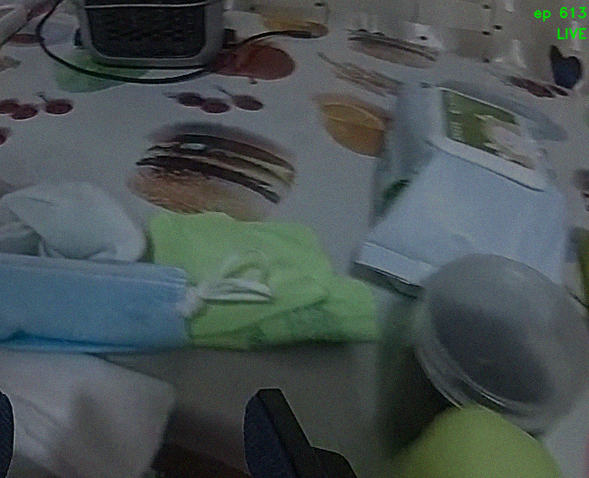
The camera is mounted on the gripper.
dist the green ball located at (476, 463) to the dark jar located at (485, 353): 4 cm
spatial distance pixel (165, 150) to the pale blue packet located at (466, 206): 19 cm
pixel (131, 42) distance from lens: 41 cm
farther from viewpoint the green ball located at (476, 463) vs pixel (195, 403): pixel (195, 403)
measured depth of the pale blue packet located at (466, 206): 24 cm
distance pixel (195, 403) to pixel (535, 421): 13 cm
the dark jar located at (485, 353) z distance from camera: 17 cm
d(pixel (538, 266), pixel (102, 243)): 19 cm
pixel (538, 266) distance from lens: 23 cm
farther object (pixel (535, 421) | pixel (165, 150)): pixel (165, 150)
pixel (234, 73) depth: 44 cm
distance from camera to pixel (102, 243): 22 cm
